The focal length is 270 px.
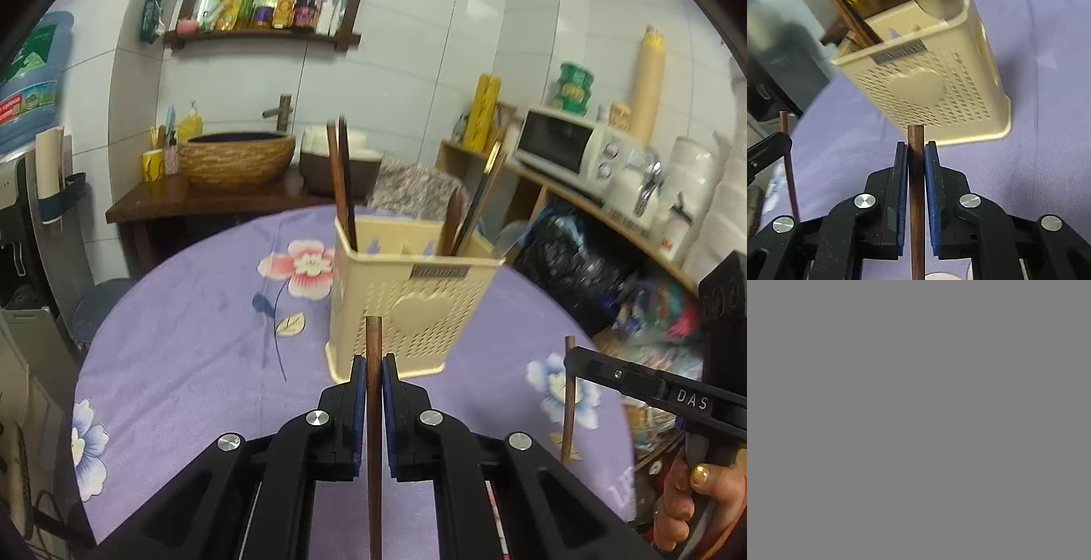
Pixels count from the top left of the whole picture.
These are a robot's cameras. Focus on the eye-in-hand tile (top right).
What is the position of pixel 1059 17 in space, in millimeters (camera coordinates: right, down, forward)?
(219, -176, 333)

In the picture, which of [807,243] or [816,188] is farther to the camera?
[816,188]

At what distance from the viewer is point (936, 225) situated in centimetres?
7.7

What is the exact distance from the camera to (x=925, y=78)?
22.6 cm

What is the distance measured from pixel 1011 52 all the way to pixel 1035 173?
0.631 ft

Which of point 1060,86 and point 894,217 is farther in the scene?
point 1060,86

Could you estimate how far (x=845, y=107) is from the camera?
18.94 inches

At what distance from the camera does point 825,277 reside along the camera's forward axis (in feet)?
0.177

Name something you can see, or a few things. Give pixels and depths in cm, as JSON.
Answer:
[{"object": "cream perforated utensil holder", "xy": [936, 88], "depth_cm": 23.5}]

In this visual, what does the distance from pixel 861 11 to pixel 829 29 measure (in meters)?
0.162

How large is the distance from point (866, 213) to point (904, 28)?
0.754ft

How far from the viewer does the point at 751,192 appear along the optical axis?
2.273 feet

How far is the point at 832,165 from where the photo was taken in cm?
39.4

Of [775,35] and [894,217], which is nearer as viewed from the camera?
[894,217]

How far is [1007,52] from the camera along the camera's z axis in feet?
1.158

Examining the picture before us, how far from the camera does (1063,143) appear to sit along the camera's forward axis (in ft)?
0.781

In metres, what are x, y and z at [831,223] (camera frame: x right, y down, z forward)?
(-0.025, 0.025, 0.072)

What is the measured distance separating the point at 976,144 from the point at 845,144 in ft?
0.700
